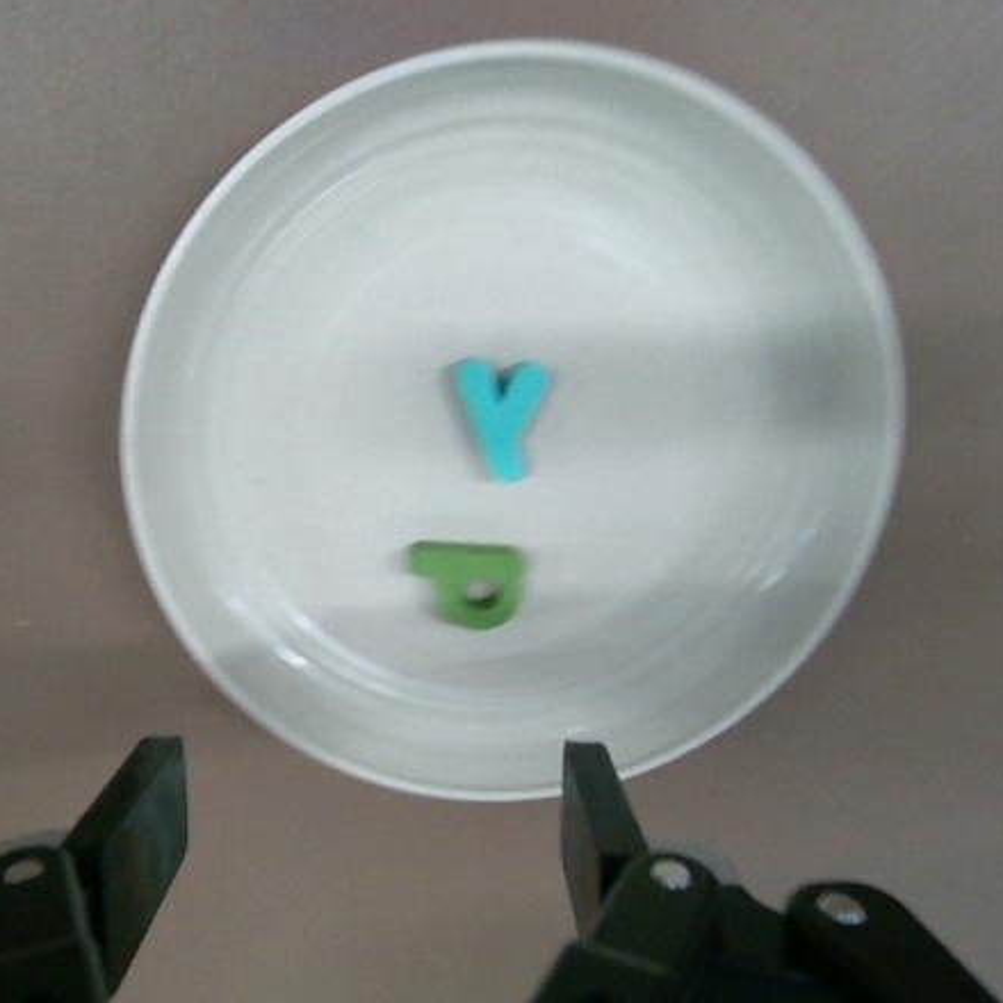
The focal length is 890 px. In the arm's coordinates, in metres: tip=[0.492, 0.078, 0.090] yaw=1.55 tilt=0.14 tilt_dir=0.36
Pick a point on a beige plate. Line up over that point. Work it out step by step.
Beige plate: pixel (274, 251)
Spot straight below the gripper: (378, 590)
Error right in the picture: about -0.024 m
Error up in the picture: about 0.095 m
Picture right, in the arm's axes = (cos(yaw), sin(yaw)) = (cos(1.55), sin(1.55)) = (0.021, 1.000)
Picture up, in the arm's axes = (-sin(yaw), cos(yaw)) = (-1.000, 0.021)
Move = error right * picture right + error up * picture up = -0.024 * (0.021, 1.000) + 0.095 * (-1.000, 0.021) = (-0.096, -0.022) m
Goal = tip + move = (0.492, 0.078) + (-0.096, -0.022) = (0.396, 0.056) m
Distance to move = sqrt((-0.096)^2 + (-0.022)^2) = 0.098 m
Lined up before moving (within 0.02 m)? 0.098 >= 0.02, so no
